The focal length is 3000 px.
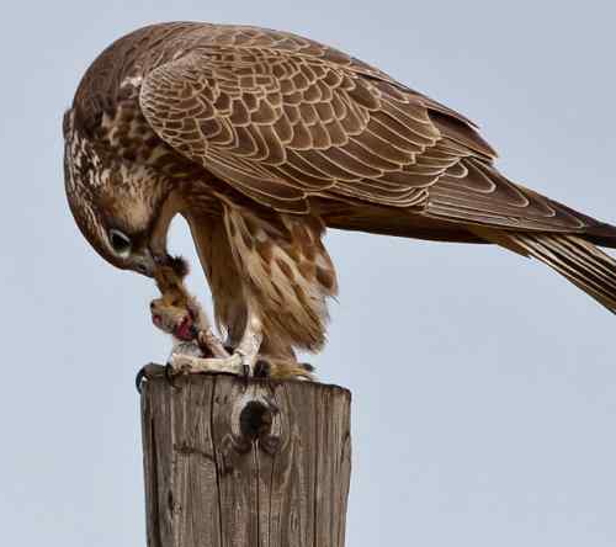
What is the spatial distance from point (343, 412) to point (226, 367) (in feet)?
7.46

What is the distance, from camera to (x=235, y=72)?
13061mm

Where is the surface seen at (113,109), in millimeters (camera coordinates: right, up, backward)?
(-822, 697, -12722)

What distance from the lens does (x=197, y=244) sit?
1383cm

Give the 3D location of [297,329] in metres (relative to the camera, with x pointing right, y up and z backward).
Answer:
(-0.04, -0.24, -12.74)

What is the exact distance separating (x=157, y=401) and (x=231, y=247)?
4065mm

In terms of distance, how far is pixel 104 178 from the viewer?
1260 cm

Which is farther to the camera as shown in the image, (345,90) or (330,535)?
(345,90)

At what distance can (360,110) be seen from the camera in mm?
13515

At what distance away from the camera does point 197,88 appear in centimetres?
1265

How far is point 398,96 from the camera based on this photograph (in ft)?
45.8

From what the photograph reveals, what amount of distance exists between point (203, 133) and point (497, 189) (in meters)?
1.51

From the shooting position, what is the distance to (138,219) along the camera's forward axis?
12595 millimetres

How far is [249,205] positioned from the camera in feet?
41.8

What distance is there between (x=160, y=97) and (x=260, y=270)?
0.83m

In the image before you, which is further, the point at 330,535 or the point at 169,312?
the point at 169,312

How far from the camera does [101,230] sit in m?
12.6

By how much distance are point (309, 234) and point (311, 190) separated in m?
0.29

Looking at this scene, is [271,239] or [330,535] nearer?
[330,535]

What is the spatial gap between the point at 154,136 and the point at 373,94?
149 centimetres

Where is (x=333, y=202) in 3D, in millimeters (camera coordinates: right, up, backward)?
(109, 305, -12922)
